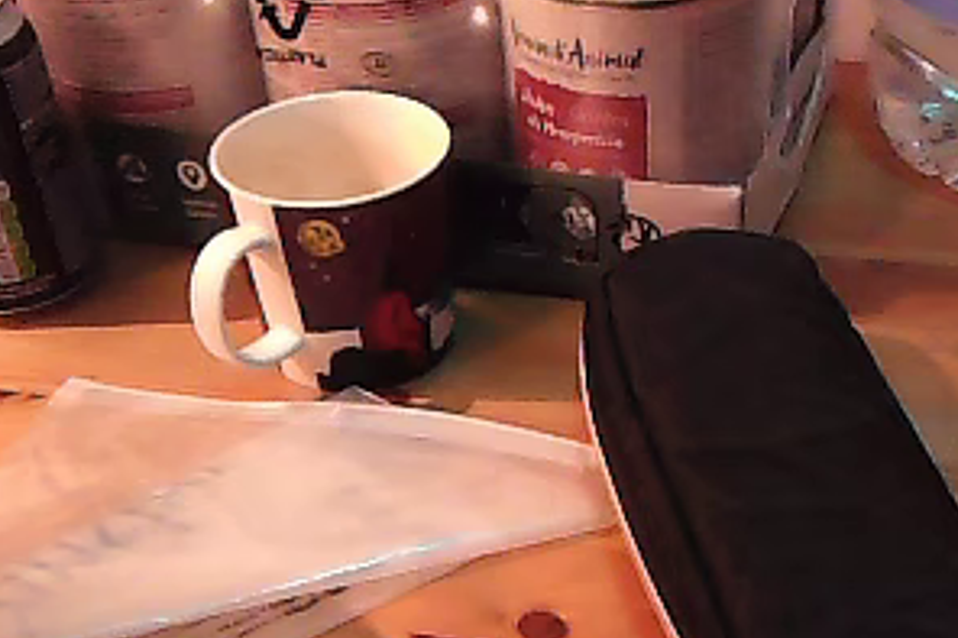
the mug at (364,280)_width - 82 mm.
